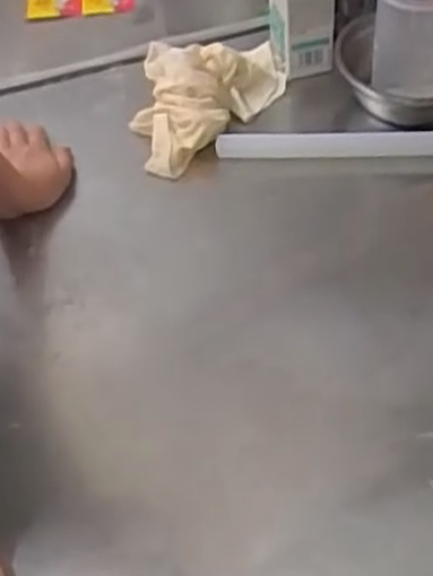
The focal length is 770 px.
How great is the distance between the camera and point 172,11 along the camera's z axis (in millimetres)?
1296

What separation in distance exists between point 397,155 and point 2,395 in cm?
52.6

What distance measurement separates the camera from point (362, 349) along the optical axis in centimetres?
75.6

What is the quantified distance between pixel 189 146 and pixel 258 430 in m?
0.37

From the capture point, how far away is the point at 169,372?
746 millimetres

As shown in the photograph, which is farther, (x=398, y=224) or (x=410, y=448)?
(x=398, y=224)

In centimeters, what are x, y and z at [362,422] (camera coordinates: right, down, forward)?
(13.5, 12.5, 69.7)

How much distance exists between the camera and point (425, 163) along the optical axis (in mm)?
935

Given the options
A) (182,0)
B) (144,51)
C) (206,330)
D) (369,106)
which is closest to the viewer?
(206,330)

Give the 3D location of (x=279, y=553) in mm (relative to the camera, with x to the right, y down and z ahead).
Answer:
(52, 221, 613)

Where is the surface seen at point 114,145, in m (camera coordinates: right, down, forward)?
(-0.118, -0.164, 0.970)

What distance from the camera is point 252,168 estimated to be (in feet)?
3.06

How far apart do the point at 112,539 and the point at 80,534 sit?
0.03 metres

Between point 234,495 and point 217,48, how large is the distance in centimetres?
57.9

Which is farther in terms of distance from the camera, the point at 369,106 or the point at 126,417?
the point at 369,106

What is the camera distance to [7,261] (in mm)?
871

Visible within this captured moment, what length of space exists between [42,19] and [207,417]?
72.7 centimetres

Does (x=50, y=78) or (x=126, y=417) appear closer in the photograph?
(x=126, y=417)

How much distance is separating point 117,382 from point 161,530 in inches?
6.26

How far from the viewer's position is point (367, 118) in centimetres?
95.8

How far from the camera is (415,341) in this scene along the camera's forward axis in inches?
29.59

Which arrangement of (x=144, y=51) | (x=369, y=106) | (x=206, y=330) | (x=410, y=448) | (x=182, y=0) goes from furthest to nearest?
(x=182, y=0)
(x=144, y=51)
(x=369, y=106)
(x=206, y=330)
(x=410, y=448)

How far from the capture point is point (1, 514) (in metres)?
0.65
